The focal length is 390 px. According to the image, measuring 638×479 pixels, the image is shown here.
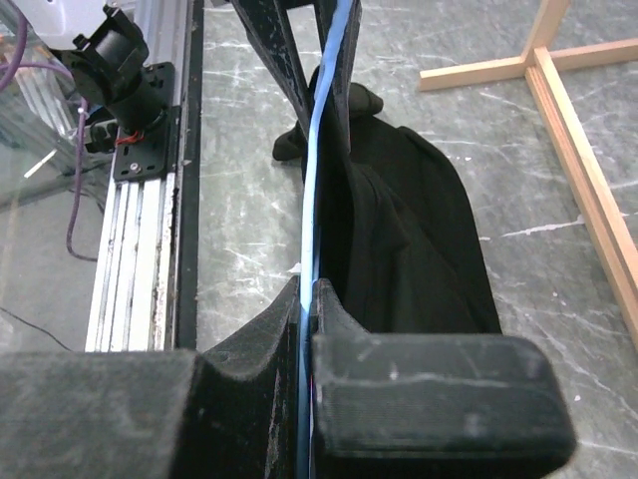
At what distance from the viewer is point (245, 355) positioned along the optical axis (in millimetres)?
77

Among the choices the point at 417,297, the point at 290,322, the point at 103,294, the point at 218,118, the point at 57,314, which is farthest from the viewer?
the point at 57,314

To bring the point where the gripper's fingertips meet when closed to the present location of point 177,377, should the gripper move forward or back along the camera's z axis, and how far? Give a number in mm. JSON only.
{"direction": "back", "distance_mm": 117}

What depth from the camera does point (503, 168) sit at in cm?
44.2

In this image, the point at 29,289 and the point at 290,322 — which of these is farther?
the point at 29,289

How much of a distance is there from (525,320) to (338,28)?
0.328 m

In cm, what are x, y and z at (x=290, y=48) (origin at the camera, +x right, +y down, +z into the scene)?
(-1.5, -7.8, 16.2)

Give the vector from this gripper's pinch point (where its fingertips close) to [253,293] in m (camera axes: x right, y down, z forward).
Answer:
(-0.075, 0.044, 0.269)

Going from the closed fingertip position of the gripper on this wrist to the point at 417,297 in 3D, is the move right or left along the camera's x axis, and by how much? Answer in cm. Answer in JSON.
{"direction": "right", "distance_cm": 7.9}

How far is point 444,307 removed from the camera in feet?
1.095

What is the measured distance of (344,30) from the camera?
0.158m

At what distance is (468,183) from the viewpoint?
44.0 cm

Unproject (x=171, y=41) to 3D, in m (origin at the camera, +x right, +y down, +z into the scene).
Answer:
(-0.244, -0.307, 0.612)

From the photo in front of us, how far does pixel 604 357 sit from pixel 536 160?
0.709 feet

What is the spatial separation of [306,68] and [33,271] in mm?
792

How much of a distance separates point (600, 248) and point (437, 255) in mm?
165

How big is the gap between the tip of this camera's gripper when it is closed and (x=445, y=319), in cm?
21.4

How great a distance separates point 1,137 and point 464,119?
42.23 inches

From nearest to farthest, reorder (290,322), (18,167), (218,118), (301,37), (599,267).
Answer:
(290,322), (599,267), (218,118), (301,37), (18,167)

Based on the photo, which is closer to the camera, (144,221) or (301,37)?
(144,221)

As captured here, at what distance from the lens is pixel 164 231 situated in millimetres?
468

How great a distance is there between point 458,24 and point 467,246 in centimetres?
35.2

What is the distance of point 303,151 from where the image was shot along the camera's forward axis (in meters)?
0.462

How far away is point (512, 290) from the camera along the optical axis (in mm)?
384

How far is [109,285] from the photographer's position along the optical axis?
0.445 meters

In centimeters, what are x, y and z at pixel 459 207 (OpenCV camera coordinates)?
(13.5, -3.0, 39.9)
